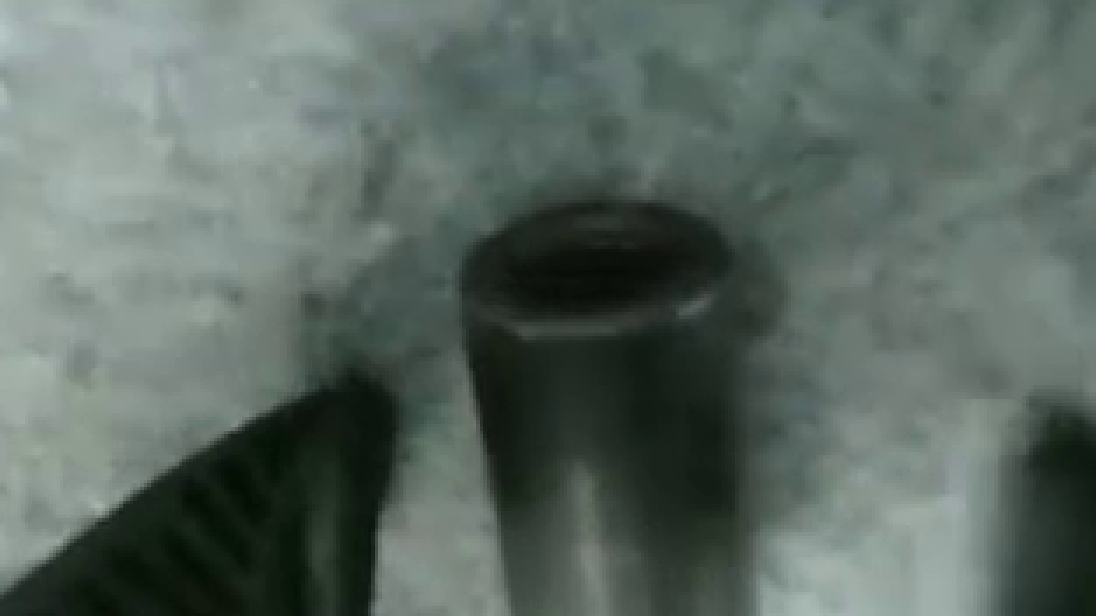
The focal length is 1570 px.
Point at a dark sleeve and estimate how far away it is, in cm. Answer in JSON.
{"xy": [618, 453], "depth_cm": 9.5}
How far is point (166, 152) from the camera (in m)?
0.097
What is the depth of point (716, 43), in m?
0.094
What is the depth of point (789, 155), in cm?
9.7
